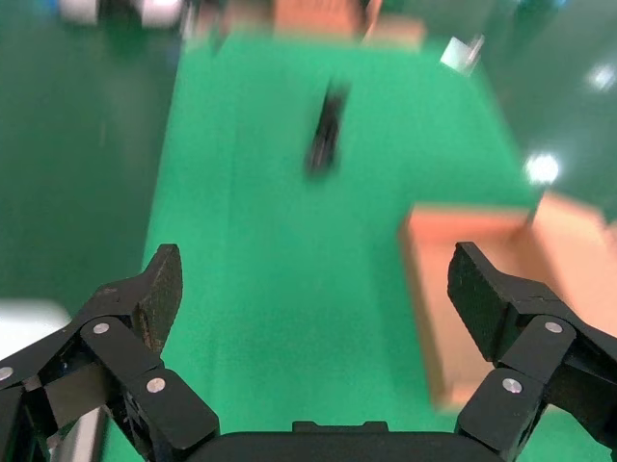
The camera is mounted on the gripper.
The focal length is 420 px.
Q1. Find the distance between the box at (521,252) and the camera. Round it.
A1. Approximately 61 centimeters.

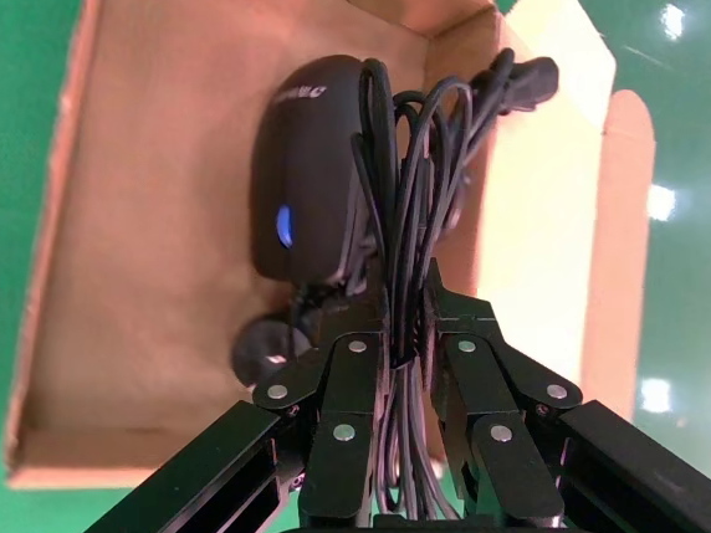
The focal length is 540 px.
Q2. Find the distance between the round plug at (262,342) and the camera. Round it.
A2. Approximately 25 centimeters.

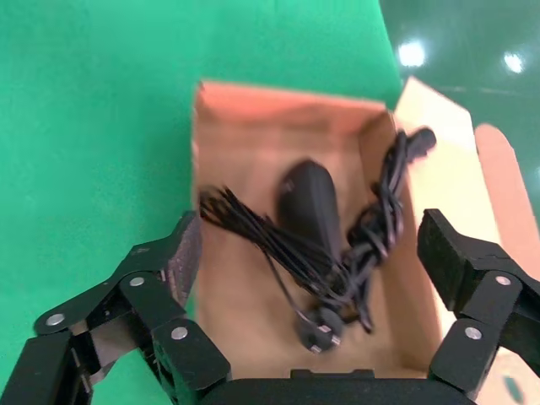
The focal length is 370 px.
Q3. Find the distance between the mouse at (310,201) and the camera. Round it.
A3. Approximately 30 centimeters.

